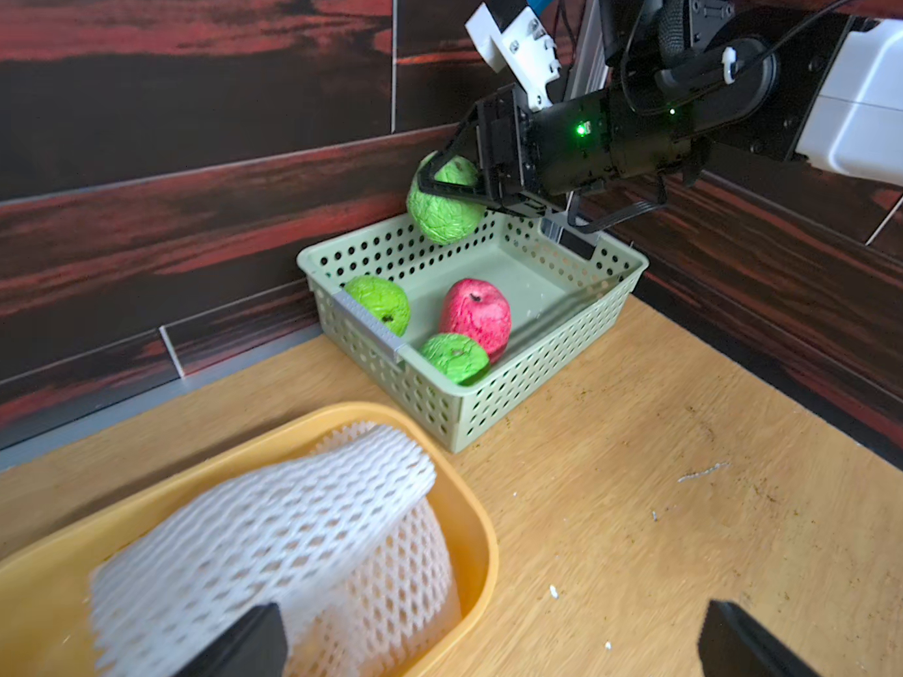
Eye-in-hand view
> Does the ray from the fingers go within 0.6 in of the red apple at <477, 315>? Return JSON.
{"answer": false}
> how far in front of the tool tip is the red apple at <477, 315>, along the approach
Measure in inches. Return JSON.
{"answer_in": 11.9}
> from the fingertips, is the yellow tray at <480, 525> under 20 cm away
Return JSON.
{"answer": true}
